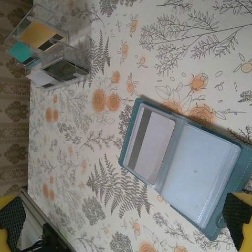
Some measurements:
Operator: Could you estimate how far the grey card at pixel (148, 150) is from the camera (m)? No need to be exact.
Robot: about 0.26 meters
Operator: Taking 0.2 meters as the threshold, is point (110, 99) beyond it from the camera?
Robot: yes
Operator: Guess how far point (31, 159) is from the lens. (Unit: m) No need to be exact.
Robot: about 0.61 meters
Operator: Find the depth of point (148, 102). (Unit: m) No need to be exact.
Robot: about 0.27 meters
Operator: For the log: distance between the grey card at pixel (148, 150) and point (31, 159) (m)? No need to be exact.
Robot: about 0.48 meters
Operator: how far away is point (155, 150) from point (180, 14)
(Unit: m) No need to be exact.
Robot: about 0.16 meters
